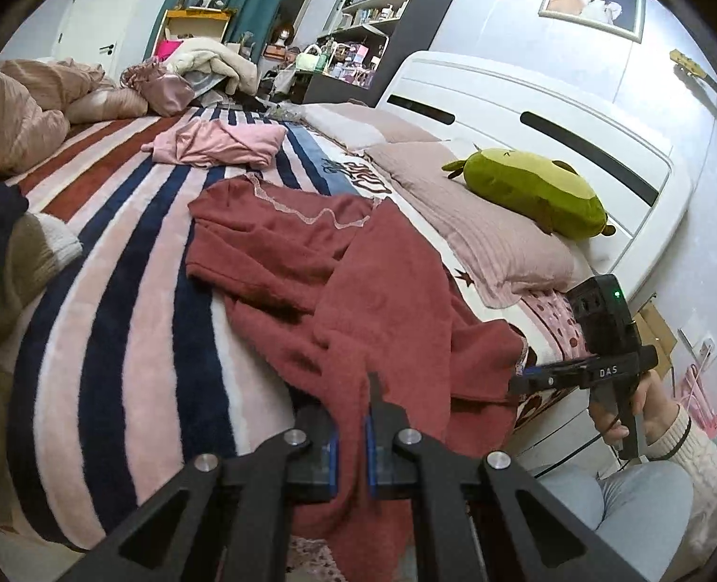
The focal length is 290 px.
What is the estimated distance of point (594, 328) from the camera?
0.762 feet

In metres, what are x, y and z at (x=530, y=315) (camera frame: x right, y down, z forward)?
(0.274, 0.035, 0.404)

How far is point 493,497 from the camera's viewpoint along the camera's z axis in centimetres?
5.2

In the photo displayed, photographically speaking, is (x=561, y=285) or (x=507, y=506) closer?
(x=507, y=506)

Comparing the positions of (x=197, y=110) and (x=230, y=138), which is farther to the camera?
(x=197, y=110)

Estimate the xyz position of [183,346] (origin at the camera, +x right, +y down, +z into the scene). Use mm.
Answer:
(-121, 37, 172)

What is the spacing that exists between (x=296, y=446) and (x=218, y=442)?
9.9 centimetres

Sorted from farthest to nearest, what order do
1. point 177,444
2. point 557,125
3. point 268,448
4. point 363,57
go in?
point 363,57, point 557,125, point 177,444, point 268,448

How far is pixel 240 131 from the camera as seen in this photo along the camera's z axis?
0.49m

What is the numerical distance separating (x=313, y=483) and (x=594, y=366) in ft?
0.82

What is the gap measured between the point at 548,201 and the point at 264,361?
1.949 ft

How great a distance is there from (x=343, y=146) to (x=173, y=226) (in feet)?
2.52

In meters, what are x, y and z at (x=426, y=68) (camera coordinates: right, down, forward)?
(0.342, -1.111, 1.101)

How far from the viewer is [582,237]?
504mm

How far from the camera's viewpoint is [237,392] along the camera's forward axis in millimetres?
165

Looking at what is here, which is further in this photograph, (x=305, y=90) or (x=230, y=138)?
(x=305, y=90)

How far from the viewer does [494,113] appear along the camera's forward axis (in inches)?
32.81

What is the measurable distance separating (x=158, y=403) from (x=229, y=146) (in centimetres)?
49.5

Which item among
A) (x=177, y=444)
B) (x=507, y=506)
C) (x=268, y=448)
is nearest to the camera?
(x=507, y=506)

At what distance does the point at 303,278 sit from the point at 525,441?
2.048ft

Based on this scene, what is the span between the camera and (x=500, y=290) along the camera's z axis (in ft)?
1.35

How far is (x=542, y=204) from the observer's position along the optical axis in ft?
1.63

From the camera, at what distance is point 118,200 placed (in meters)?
0.27
